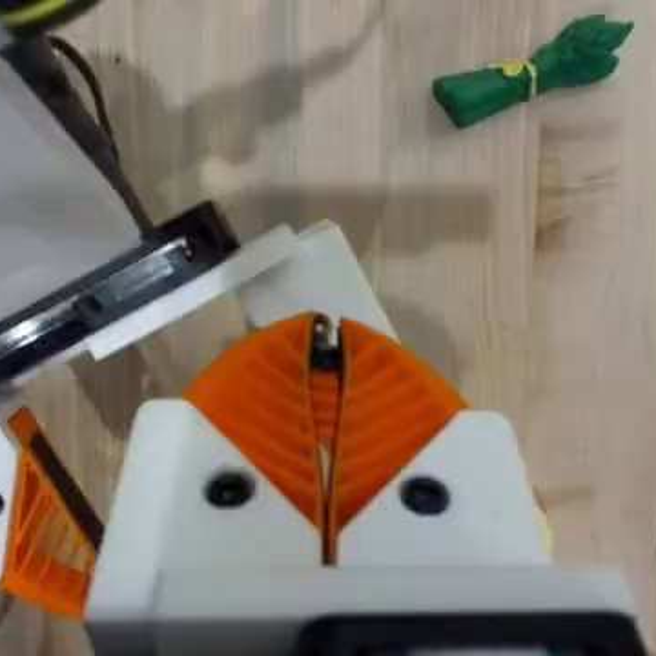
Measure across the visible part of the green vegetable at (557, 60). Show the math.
Actual span ~ 10.1 cm
Edge pixels: (437, 101), (625, 37)
Span in the image = sqrt((625 - 437)**2 + (101 - 37)**2) = 199 px
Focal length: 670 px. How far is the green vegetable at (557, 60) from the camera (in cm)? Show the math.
Distance = focal length * actual span / span in the image = 670 * 10.1 / 199 = 34.0 cm
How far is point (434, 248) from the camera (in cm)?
39.4
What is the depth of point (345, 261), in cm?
22.0
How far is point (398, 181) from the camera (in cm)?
38.7
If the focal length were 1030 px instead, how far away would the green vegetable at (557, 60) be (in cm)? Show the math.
Distance = focal length * actual span / span in the image = 1030 * 10.1 / 199 = 52.3 cm
